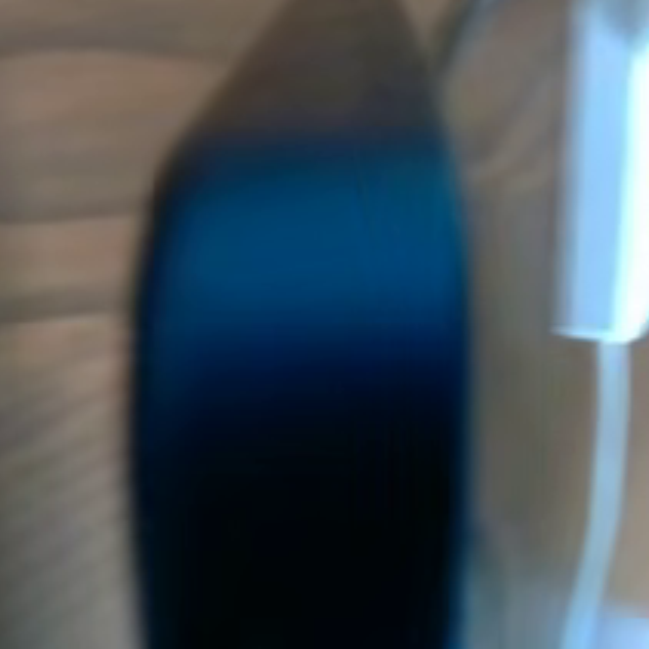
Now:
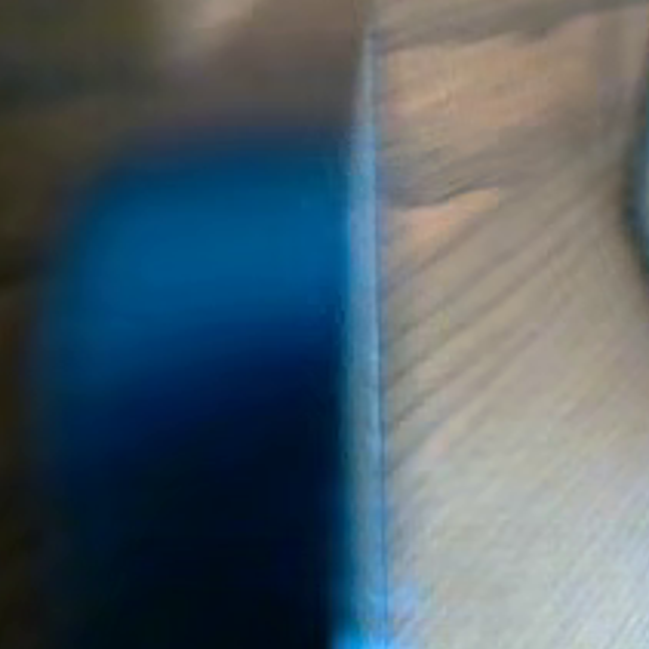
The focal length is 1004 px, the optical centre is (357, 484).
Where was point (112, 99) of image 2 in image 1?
out of view
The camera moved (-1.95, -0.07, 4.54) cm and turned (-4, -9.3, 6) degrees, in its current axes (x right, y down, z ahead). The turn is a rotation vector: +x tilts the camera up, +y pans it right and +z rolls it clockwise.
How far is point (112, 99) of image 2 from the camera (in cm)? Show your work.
In image 1: out of view, so can't triangulate
Depth ≈ 9.8 cm
